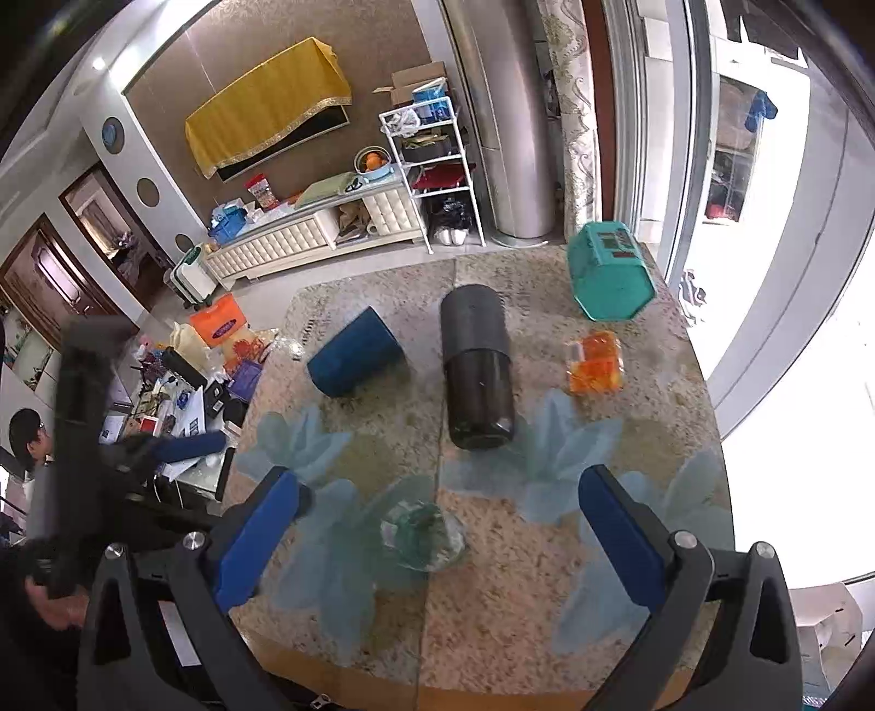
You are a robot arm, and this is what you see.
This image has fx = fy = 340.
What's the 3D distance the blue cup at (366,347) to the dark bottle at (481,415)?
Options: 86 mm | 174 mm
174 mm
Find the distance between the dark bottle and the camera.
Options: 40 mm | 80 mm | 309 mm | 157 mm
309 mm
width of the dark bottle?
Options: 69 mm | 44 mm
69 mm
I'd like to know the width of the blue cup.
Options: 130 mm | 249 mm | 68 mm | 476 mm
68 mm
